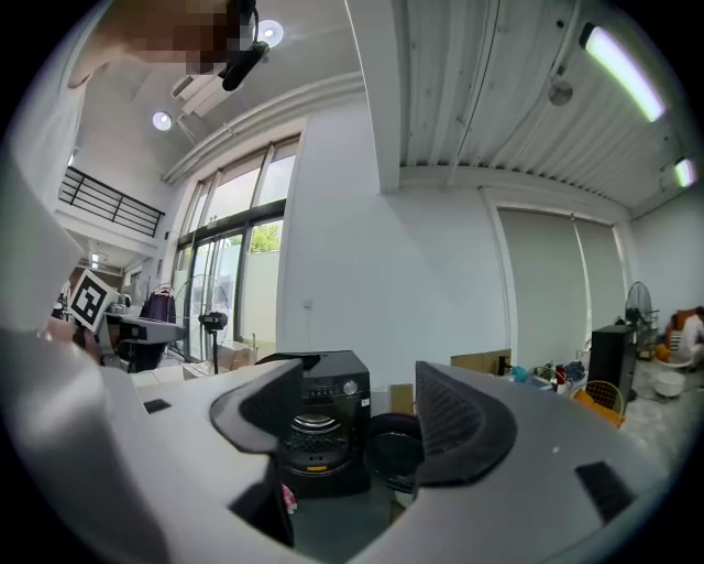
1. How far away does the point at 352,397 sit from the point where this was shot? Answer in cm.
69.5 centimetres
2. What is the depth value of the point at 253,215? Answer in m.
2.298 metres
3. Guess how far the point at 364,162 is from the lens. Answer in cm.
181.3 centimetres
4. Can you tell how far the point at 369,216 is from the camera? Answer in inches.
65.7 inches
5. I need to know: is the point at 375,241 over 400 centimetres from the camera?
no
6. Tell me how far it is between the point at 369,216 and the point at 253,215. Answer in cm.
190.1 centimetres
